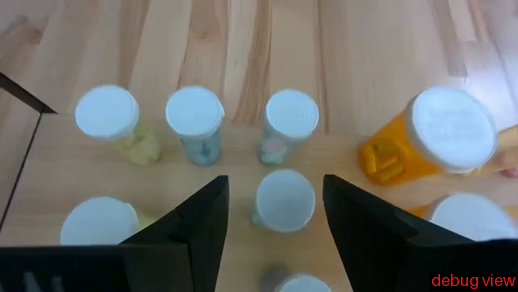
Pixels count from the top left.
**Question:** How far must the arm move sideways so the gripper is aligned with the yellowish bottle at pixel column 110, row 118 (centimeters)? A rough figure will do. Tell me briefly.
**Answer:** Maybe 8 centimeters to the left.

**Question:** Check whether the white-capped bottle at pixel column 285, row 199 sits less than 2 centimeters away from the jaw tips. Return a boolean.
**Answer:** true

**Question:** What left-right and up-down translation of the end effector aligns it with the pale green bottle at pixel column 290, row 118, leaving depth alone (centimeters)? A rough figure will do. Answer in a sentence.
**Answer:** The move is 1 centimeter to the right and 2 centimeters up.

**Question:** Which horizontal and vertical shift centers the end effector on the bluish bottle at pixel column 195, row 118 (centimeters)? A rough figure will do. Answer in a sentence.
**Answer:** Move 4 centimeters to the left and 2 centimeters up to align with the bluish bottle at pixel column 195, row 118.

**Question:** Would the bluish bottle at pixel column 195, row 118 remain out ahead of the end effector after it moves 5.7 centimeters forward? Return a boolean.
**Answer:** false

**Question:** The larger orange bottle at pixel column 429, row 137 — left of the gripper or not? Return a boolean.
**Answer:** false

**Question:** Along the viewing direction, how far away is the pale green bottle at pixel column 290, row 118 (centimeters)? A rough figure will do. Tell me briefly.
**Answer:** Around 13 centimeters.

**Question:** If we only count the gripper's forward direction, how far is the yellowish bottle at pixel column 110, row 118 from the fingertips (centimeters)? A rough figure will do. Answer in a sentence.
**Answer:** That'd be 2 centimeters.

